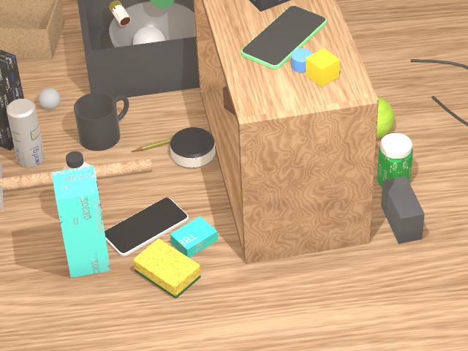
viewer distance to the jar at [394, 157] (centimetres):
224
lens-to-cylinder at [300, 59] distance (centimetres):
202
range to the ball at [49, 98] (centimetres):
247
